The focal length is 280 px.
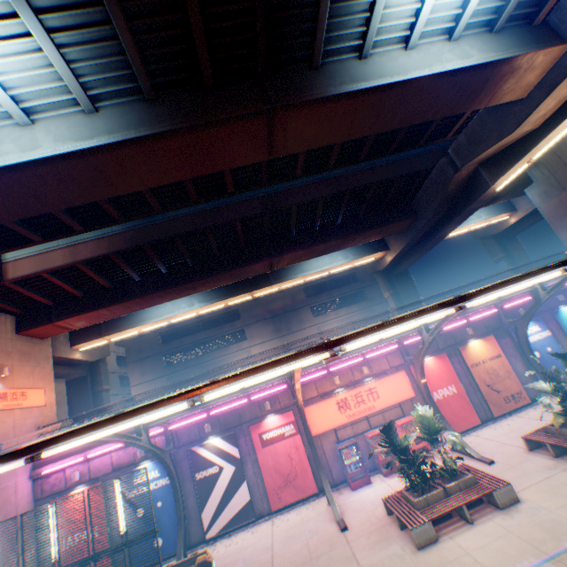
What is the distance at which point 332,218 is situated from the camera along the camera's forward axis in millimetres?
20016

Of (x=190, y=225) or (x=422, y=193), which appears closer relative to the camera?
(x=190, y=225)

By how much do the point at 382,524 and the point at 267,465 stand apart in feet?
21.9

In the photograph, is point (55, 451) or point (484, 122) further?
point (484, 122)

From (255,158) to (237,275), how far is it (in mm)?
10616

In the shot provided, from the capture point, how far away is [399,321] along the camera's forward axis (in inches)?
185

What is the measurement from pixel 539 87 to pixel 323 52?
9295 mm

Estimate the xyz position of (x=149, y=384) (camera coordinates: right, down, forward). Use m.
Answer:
(-17.13, 12.84, 36.19)

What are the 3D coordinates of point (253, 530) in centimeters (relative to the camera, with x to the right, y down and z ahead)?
(-149, 1240, 1424)

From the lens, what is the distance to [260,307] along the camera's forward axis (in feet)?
131

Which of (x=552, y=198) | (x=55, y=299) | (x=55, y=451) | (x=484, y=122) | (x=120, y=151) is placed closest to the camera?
(x=55, y=451)

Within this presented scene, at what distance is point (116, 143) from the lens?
807 centimetres

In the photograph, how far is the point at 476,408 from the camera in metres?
17.2

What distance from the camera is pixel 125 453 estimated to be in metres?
15.7

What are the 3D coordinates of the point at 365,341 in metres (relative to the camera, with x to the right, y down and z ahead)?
(1.37, 0.97, 4.73)

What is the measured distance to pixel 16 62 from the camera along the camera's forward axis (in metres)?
7.03

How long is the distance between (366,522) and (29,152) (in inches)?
681

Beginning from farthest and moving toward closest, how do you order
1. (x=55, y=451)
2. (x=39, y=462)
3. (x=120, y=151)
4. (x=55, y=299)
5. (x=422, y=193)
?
(x=422, y=193) > (x=55, y=299) > (x=39, y=462) > (x=120, y=151) > (x=55, y=451)

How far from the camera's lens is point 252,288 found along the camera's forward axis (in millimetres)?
24172

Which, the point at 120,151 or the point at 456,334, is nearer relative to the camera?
the point at 120,151

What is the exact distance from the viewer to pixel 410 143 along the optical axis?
15.5 metres

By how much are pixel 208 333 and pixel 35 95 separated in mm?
33234

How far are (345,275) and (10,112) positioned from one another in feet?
129
